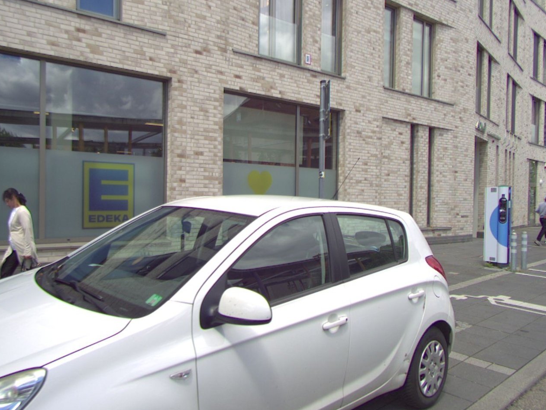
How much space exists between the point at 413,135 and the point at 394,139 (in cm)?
142

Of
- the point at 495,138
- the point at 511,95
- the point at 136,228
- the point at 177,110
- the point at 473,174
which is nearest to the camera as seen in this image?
the point at 136,228

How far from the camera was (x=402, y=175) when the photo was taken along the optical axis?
44.9 ft

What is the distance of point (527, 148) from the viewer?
2399cm

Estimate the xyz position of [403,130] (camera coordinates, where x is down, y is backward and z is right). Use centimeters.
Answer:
(-217, -1362, 391)

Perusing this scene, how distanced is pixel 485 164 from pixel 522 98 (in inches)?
296

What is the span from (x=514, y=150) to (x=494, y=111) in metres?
3.86

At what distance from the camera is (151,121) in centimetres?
865

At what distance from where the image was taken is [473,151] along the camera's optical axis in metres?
16.1

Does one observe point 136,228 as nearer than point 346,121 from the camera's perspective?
Yes

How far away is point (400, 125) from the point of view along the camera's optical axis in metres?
13.6

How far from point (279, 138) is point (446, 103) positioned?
6.95m

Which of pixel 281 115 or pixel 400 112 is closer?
pixel 281 115

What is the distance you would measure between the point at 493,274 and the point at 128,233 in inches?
330

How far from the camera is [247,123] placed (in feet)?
34.5

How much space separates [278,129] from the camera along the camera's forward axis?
1109 centimetres

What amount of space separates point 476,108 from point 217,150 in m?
11.2

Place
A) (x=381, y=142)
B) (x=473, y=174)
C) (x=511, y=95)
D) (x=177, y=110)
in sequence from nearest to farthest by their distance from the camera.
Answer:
(x=177, y=110)
(x=381, y=142)
(x=473, y=174)
(x=511, y=95)

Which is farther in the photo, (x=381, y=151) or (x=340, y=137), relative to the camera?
(x=381, y=151)

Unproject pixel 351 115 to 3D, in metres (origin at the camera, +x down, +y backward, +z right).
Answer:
(-2.35, -12.07, 2.10)

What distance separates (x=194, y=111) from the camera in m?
8.95

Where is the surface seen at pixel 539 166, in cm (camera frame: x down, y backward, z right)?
(-212, -2621, 1498)

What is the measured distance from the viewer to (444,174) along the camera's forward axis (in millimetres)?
15132
